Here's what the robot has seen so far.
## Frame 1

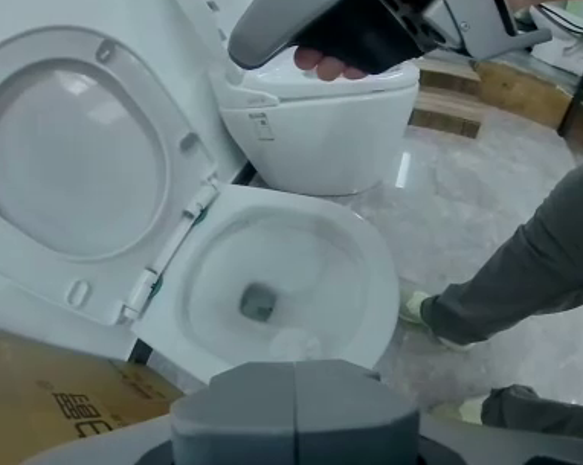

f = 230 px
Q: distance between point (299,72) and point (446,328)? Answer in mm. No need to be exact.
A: ~864 millimeters.
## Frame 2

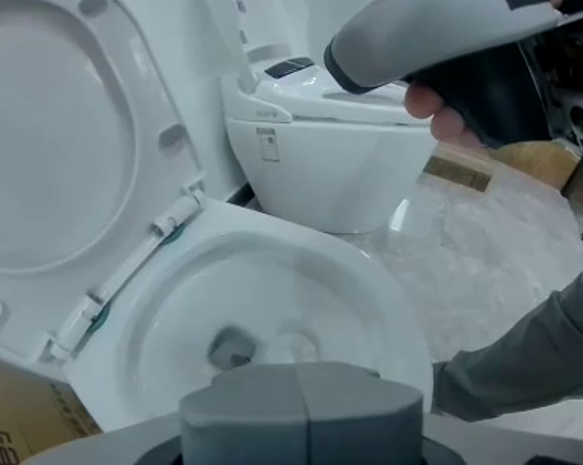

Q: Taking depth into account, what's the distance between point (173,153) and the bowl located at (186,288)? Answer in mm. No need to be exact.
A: ~208 millimeters.
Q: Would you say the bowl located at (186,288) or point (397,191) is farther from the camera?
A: Point (397,191).
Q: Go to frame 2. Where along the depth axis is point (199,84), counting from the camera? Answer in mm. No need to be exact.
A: ~650 millimeters.
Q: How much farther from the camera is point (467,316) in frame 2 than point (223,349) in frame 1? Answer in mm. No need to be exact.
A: 191 millimeters.
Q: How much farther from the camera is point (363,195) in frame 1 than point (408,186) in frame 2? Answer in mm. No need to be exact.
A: 214 millimeters.
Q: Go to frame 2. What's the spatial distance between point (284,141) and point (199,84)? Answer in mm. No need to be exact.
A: ~330 millimeters.
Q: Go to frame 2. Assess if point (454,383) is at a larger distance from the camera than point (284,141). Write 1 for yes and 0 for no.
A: 0
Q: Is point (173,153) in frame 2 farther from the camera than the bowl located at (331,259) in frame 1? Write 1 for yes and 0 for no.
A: 0
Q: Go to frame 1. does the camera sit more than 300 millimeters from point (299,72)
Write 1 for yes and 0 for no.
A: 1
